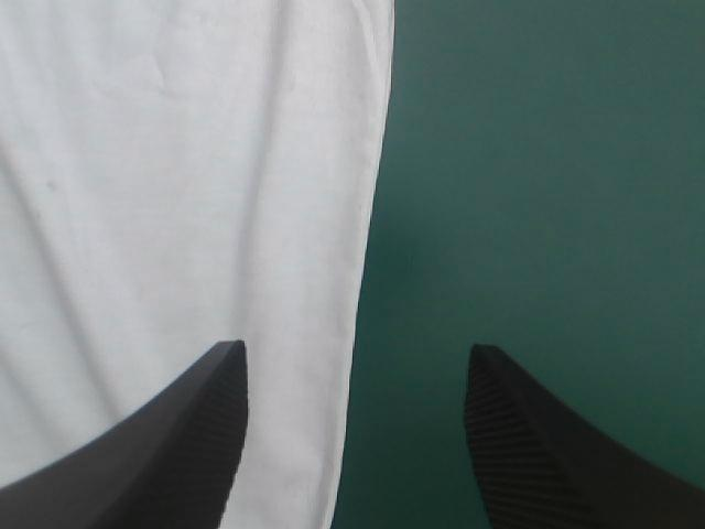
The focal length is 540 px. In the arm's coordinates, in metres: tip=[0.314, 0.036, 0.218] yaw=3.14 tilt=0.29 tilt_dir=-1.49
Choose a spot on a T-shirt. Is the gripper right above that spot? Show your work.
T-shirt: pixel (165, 200)
Going straight down, the gripper lands at: (359, 284)
Gap right in the image: about -0.091 m
Gap up in the image: about 0.038 m
Image right, in the arm's axes = (cos(yaw), sin(yaw)) = (cos(3.14), sin(3.14)) = (-1.000, 0.002)
Image up, in the arm's axes = (-sin(yaw), cos(yaw)) = (-0.002, -1.000)
Move = gap right * image right + gap up * image up = -0.091 * (-1.000, 0.002) + 0.038 * (-0.002, -1.000) = (0.091, -0.038) m
Goal = tip + move = (0.314, 0.036) + (0.091, -0.038) = (0.405, -0.002) m
Length of the move = sqrt(0.091^2 + (-0.038)^2) = 0.099 m
Lined up (within 0.02 m)? 0.099 >= 0.02, so no
